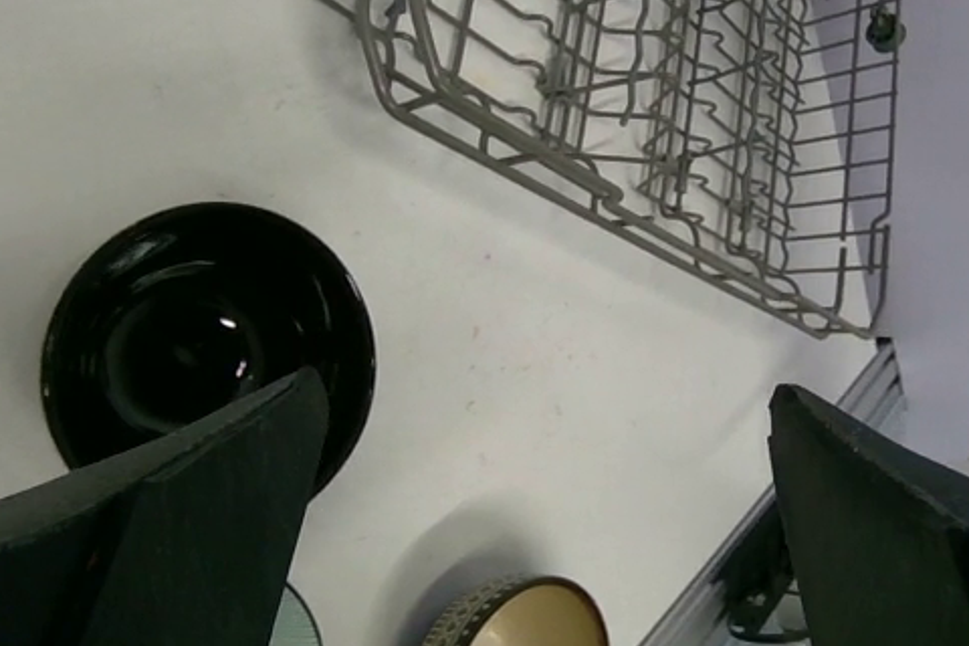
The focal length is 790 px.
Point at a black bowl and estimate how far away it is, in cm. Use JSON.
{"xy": [204, 303], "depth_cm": 29.8}
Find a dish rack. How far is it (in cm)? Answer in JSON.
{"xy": [634, 11], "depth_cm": 53.3}
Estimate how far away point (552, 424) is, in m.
0.465
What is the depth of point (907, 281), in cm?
82.8
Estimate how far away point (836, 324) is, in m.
0.592
